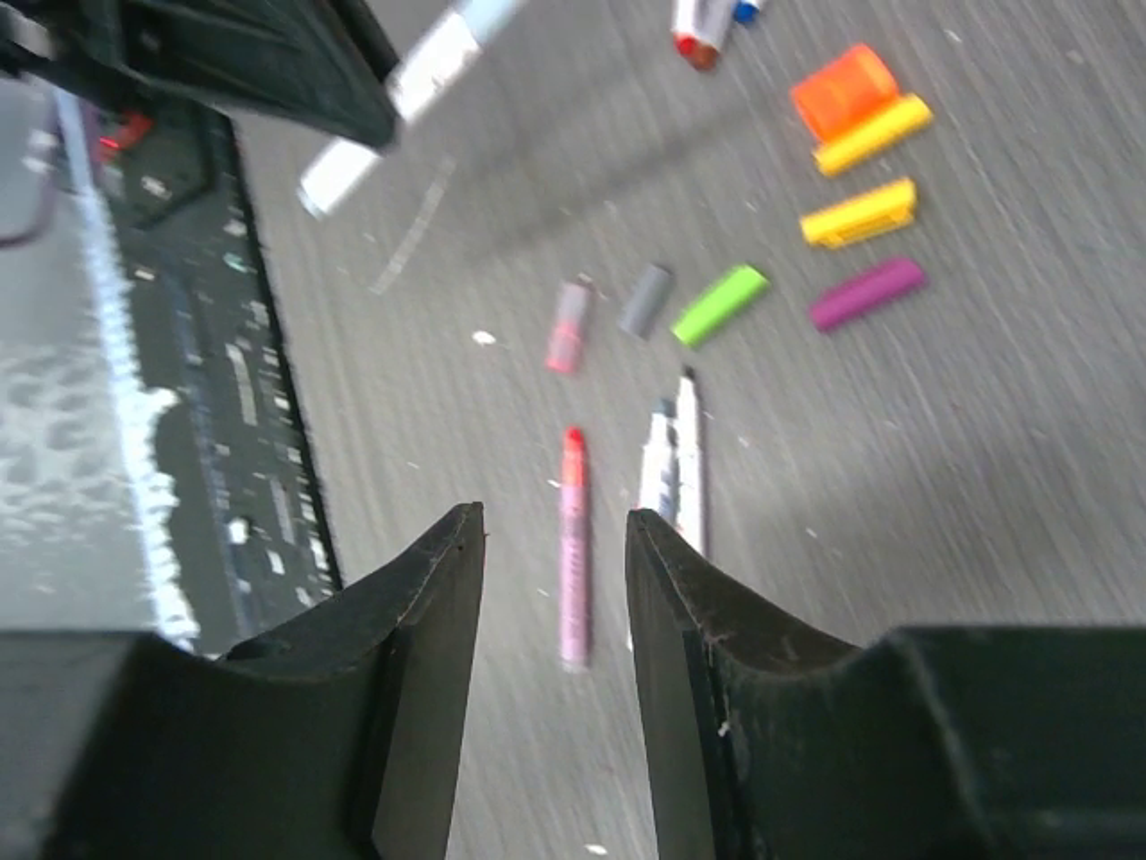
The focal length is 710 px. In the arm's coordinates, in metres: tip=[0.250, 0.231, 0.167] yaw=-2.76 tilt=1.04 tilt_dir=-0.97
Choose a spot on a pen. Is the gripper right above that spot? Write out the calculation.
Pen: at (575, 488)
Going straight down, the gripper lands at: (692, 525)
Gap right in the image ≈ -0.050 m
Gap up in the image ≈ 0.016 m
Image right, in the arm's axes = (cos(yaw), sin(yaw)) = (cos(-2.76), sin(-2.76)) = (-0.928, -0.372)
Image up, in the arm's axes = (-sin(yaw), cos(yaw)) = (0.372, -0.928)
Move = gap right * image right + gap up * image up = -0.050 * (-0.928, -0.372) + 0.016 * (0.372, -0.928) = (0.052, 0.004) m
Target = tip + move = (0.250, 0.231) + (0.052, 0.004) = (0.302, 0.235) m
Length of the move = sqrt(0.052^2 + 0.004^2) = 0.052 m
Lined up (within 0.02 m)? 0.052 >= 0.02, so no
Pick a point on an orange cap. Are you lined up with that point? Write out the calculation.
Orange cap: at (833, 99)
Going straight down, the gripper lands at: (692, 525)
Gap right in the image ≈ 0.064 m
Gap up in the image ≈ 0.164 m
Image right, in the arm's axes = (cos(yaw), sin(yaw)) = (cos(-2.76), sin(-2.76)) = (-0.928, -0.372)
Image up, in the arm's axes = (-sin(yaw), cos(yaw)) = (0.372, -0.928)
Move = gap right * image right + gap up * image up = 0.064 * (-0.928, -0.372) + 0.164 * (0.372, -0.928) = (0.002, -0.176) m
Target = tip + move = (0.250, 0.231) + (0.002, -0.176) = (0.252, 0.055) m
Length of the move = sqrt(0.002^2 + (-0.176)^2) = 0.176 m
Lined up (within 0.02 m)? 0.176 >= 0.02, so no
